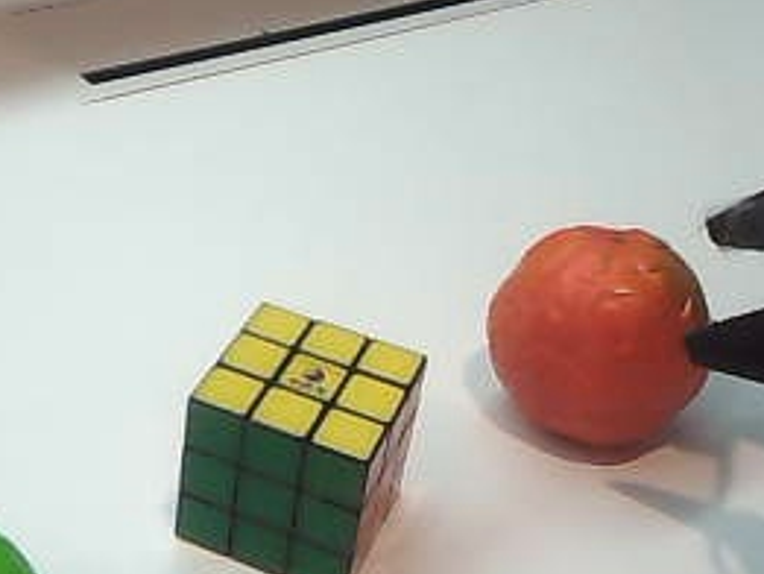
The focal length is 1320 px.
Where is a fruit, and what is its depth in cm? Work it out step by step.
Location: (595, 311)
Endpoints: (522, 411), (677, 256)
Span in pixels = sqrt((677 - 522)**2 + (411 - 256)**2) = 219 px
Actual span ~ 7.5 cm
Depth = focal length * actual span / span in pixels = 1320 * 7.5 / 219 = 45.2 cm
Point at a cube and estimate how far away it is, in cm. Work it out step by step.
Location: (297, 434)
Endpoints: (253, 566), (333, 327)
Span in pixels = sqrt((333 - 253)**2 + (566 - 327)**2) = 252 px
Actual span ~ 7.7 cm
Depth = focal length * actual span / span in pixels = 1320 * 7.7 / 252 = 40.3 cm
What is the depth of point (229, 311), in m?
0.521
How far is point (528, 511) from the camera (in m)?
0.442
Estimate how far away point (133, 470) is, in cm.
44.4
